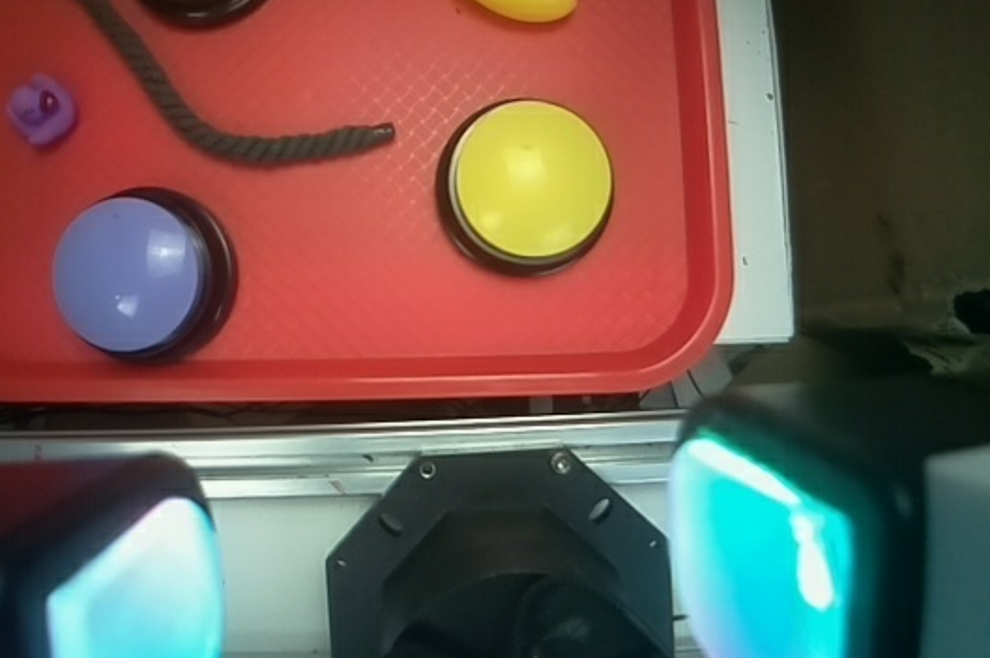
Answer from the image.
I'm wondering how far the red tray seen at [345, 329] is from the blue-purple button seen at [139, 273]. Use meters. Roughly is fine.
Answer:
0.10 meters.
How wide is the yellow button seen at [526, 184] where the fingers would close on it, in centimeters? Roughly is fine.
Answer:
7 centimeters.
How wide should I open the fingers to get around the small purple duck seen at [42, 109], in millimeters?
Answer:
31 millimeters.
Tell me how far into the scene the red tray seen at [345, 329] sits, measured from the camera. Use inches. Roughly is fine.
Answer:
12 inches.
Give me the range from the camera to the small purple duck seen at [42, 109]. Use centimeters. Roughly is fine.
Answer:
30 centimeters.
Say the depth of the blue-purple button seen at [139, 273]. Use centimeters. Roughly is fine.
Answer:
27 centimeters.
